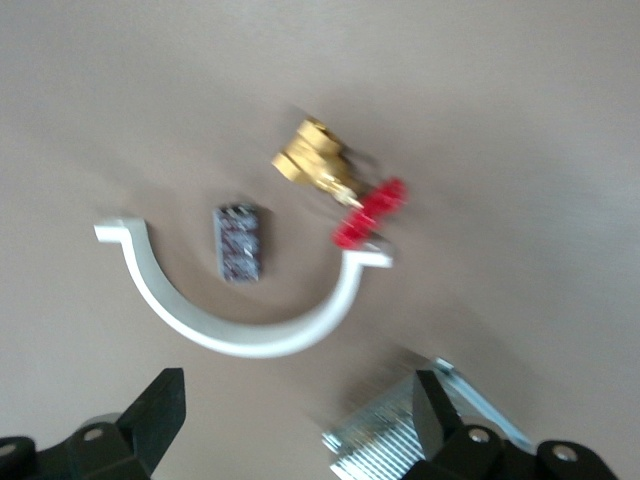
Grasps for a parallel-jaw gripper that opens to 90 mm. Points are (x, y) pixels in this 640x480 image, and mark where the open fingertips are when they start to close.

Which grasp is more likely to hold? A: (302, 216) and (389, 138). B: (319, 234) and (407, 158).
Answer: B

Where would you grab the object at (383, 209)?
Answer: [[318, 224], [422, 183]]

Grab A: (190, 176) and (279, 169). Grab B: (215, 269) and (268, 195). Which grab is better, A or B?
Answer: B

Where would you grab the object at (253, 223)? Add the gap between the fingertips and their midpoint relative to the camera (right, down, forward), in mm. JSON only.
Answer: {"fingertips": [[212, 237], [279, 239]], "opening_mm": 47, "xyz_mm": [-53, -4, 266]}

